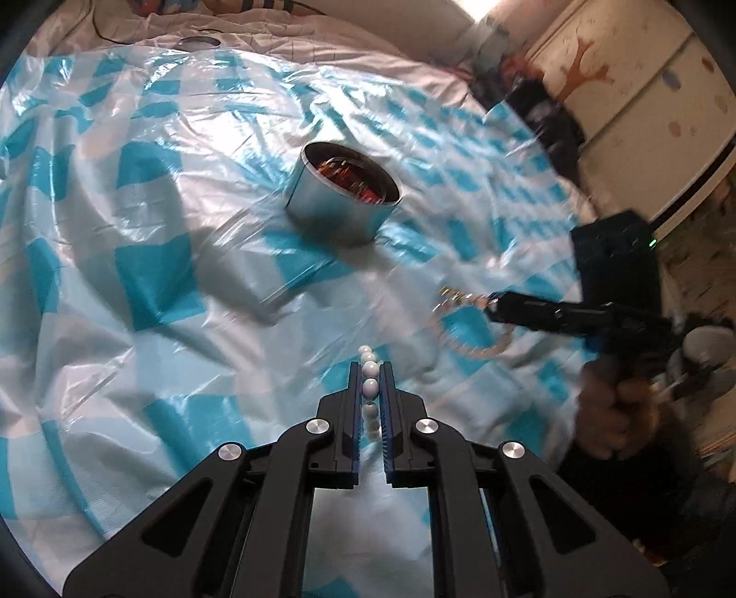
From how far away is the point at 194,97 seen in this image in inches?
9.32

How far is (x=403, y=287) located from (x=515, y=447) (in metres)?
0.173

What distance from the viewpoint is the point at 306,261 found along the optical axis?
19.5 centimetres

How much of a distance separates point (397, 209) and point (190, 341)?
23.4 cm

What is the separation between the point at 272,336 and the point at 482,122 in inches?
38.04

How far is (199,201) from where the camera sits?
16.4 cm

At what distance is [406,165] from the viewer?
33.6 cm

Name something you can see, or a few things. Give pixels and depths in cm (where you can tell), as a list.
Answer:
- blue-and-white checked plastic sheet (161, 276): 14.1 cm
- cupboard (644, 92)
- pink bead bracelet (474, 351)
- white bead bracelet (369, 389)
- round metal tin (343, 203): 20.4 cm

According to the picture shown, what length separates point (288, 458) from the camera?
0.065 m

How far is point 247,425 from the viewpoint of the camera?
12.4 cm

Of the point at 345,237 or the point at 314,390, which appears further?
the point at 345,237

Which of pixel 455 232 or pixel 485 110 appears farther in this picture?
pixel 485 110

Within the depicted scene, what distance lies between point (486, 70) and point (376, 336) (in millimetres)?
1452

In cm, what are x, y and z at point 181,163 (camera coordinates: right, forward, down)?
(-14.3, 16.7, -10.6)

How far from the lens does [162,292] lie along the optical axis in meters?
0.140

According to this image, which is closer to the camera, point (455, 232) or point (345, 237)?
point (345, 237)

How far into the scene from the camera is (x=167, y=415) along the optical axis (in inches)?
4.02

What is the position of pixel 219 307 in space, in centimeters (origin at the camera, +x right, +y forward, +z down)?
(-8.8, 15.7, 0.4)
